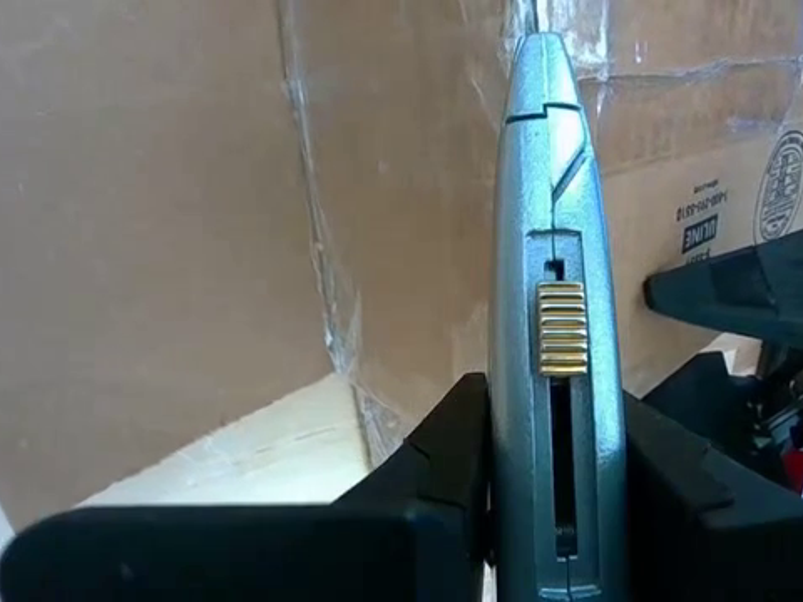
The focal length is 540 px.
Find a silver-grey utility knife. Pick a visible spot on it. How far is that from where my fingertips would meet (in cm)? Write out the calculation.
Where the fingertips would meet: pixel (525, 400), depth ≈ 11.0 cm
Silver-grey utility knife: pixel (546, 251), depth ≈ 8.2 cm
Ahead = object depth - fingertip depth = 8.2 - 11.0 = -2.8 cm
Right of the fingertips ≈ 0.1 cm
Down from the fingertips ≈ -2.7 cm
Straight-line distance = sqrt(ahead^2 + right^2 + down^2) = sqrt((-2.8)^2 + 0.1^2 + (-2.7)^2) = 3.9 cm
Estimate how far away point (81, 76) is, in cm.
13.4
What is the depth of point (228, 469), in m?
0.191
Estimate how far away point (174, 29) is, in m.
0.145
